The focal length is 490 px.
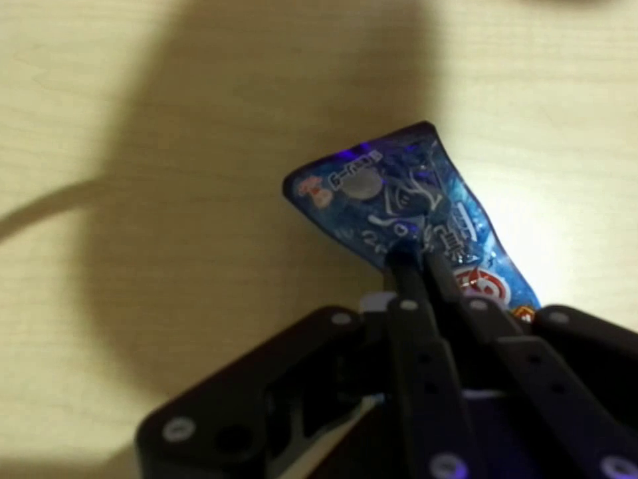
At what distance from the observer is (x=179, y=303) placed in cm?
21.5

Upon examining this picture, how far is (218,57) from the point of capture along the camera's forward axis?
24.6 cm

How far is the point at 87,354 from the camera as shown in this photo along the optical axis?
209 millimetres

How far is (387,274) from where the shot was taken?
0.16m

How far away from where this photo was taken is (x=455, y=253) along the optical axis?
0.16 m

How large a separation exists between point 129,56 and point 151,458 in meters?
0.22

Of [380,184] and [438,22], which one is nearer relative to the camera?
[380,184]

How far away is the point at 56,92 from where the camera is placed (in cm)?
24.0

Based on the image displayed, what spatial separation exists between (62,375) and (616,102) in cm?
28.9

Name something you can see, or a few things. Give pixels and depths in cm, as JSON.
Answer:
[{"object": "blue packet", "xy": [408, 207], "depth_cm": 16.6}]

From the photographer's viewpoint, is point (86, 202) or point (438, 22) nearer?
point (86, 202)

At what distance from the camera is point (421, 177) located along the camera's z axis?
0.17 metres

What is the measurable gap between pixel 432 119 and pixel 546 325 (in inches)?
5.64

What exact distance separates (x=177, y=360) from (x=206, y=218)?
6.4 centimetres

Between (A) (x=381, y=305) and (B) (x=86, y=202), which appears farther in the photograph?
(B) (x=86, y=202)

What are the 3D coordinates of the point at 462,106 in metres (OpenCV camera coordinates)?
(0.072, -0.066, 0.241)

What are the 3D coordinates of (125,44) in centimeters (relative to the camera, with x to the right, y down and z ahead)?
(-9.7, -9.8, 24.7)

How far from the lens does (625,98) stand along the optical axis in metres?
0.24
